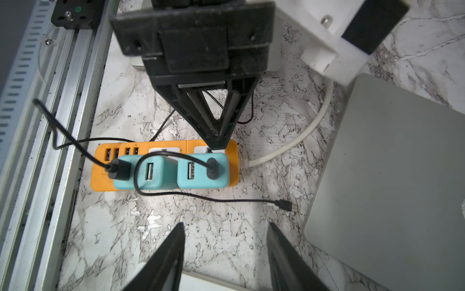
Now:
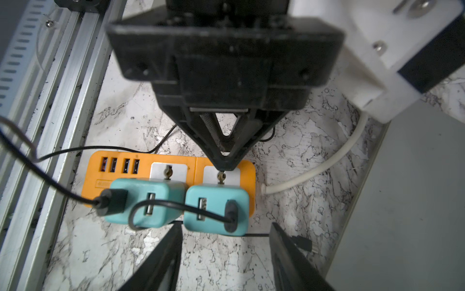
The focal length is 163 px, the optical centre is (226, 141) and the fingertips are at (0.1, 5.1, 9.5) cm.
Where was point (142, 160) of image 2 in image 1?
[140, 148]
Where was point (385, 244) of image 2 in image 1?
[352, 196]
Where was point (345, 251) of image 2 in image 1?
[319, 206]
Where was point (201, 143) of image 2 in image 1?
[193, 122]
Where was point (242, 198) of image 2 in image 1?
[222, 158]
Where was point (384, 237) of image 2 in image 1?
[351, 191]
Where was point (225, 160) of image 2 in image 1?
[216, 139]
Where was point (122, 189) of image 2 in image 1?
[126, 161]
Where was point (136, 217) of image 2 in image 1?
[139, 180]
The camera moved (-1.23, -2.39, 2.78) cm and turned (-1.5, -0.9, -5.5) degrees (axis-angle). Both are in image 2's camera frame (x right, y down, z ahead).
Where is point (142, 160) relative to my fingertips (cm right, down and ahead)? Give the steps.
In image 1: (140, 148)
Lens distortion: small
Without the rotation = (140, 148) rotated by (1.5, 0.9, 5.5) degrees = (143, 136)
Parallax in y = 136 - 160 = -24 px
Pixels from centre = 136 - 141 = -5 px
Depth = (focal length * move down - pixels from centre * move ahead) / parallax = (163 * (-2.39) - (-5) * 2.78) / (-24) = (-389.57 - (-13.9)) / (-24) = -375.67 / (-24) = 15.7 cm
Right of the camera: about -8.2 cm
Down from the camera: about 1.7 cm
From the fingertips = (right, down, depth) - fingertips = (-8.2, 1.7, 15.7) - (0.1, 5.1, 9.5) = (-8.3, -3.4, 6.2) cm
Is that point where the fingertips would close? no
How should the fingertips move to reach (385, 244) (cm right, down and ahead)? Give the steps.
In image 1: (352, 196)
Lens distortion: small, but non-square pixels can throw off triangulation
Depth by eye: about 15.4 cm
Right of the camera: about 15.0 cm
Down from the camera: about 9.1 cm
From the fingertips = (right, down, depth) - fingertips = (15.0, 9.1, 15.4) - (0.1, 5.1, 9.5) = (14.9, 4.0, 5.9) cm
Is that point where the fingertips would close? no
